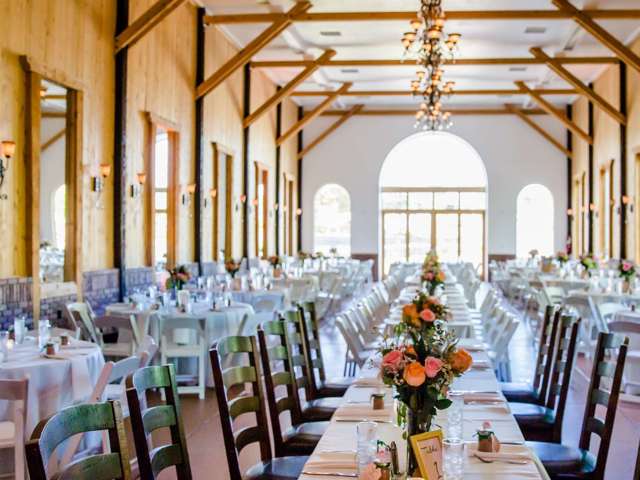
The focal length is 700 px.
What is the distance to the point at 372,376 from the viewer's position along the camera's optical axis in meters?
4.33

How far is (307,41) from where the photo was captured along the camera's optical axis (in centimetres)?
1513

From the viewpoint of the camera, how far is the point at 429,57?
10063mm

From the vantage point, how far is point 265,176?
62.5 ft

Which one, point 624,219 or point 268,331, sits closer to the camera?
point 268,331

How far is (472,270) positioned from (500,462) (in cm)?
1459

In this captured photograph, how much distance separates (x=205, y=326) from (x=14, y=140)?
111 inches

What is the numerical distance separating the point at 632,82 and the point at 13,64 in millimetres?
12374

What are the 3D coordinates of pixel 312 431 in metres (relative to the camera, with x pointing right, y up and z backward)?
(-0.04, -1.04, -3.83)

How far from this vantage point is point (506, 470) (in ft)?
7.54

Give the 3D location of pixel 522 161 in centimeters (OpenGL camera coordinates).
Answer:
(634, 246, -2161)

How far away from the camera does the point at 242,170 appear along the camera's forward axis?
1617 cm

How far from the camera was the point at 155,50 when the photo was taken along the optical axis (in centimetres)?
1124

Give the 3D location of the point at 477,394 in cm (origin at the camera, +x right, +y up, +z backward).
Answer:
(78, -77, -343)

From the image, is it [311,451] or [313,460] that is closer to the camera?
[313,460]

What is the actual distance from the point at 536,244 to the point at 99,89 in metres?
15.6

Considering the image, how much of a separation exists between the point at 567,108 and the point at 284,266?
10.5m

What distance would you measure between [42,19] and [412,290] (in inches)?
220

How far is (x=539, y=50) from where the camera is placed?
14862mm

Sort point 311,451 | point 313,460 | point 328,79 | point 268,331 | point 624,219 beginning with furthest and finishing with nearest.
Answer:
point 328,79 > point 624,219 > point 268,331 > point 311,451 > point 313,460

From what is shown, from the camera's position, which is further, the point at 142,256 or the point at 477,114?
the point at 477,114

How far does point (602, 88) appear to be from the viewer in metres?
17.7

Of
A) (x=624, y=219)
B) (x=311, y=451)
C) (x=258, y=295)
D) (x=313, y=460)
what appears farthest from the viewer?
(x=624, y=219)
